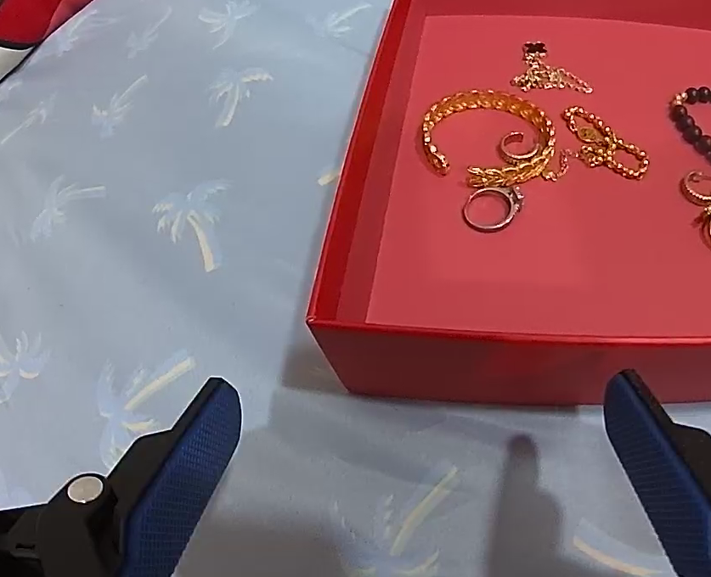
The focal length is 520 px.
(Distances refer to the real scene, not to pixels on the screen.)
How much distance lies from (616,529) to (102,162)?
292 millimetres

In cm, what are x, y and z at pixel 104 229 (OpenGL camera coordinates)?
(-12.3, 2.6, -23.4)

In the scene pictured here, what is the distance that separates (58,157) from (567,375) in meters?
0.298

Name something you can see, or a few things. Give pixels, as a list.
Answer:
- shallow red box (631, 361)
- gold chain (615, 154)
- gold bangle (484, 115)
- silver ring (491, 208)

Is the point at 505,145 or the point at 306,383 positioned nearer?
the point at 306,383

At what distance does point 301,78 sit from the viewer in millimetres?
270

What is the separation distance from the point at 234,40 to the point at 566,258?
24.8 cm

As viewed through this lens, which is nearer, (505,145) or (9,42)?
(505,145)

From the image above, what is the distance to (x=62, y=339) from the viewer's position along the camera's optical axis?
0.662 feet

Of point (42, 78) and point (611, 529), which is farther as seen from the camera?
point (42, 78)

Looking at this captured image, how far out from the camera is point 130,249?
0.730 ft

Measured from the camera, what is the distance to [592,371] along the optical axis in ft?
0.417

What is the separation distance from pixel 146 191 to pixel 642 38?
0.284 m

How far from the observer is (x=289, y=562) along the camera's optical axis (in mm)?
143

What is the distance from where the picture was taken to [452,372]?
14.0 centimetres

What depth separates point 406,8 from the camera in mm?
232

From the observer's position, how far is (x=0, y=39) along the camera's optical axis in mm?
340

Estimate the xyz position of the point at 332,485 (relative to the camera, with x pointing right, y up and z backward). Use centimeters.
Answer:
(-0.8, -6.1, -15.4)
